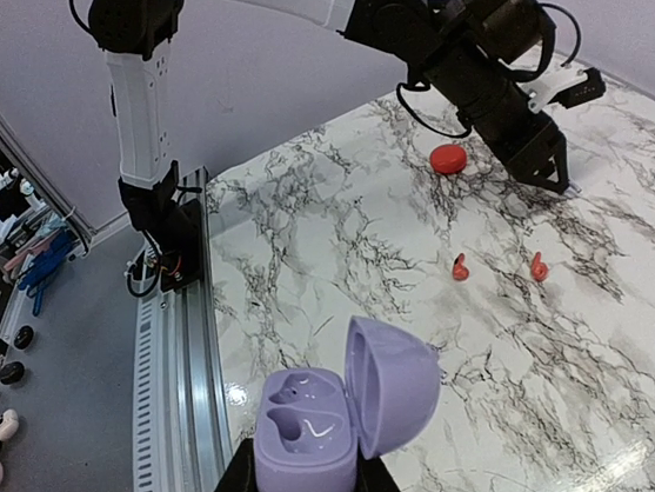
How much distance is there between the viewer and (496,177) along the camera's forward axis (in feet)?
1.523

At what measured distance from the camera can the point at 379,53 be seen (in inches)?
28.33

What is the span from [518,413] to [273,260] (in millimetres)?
335

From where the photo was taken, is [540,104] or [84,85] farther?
[84,85]

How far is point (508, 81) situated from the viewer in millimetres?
326

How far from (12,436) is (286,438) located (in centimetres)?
64.3

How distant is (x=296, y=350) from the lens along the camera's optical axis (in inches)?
15.70

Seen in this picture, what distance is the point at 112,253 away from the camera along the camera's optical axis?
0.684 meters

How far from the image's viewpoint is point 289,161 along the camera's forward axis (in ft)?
2.170

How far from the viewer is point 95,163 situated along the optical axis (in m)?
0.684

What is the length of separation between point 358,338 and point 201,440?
341 millimetres

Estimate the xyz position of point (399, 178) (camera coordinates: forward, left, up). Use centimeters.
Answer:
(52.9, -9.6, 9.0)

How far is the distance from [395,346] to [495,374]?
0.269m

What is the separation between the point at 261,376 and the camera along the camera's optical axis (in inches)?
15.35

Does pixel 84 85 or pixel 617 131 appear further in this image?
pixel 84 85

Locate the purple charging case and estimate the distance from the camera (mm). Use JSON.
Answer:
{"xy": [307, 441], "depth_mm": 78}

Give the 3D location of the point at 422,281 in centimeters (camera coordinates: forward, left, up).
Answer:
(40.2, -9.6, -3.6)

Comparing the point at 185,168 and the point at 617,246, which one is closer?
the point at 617,246
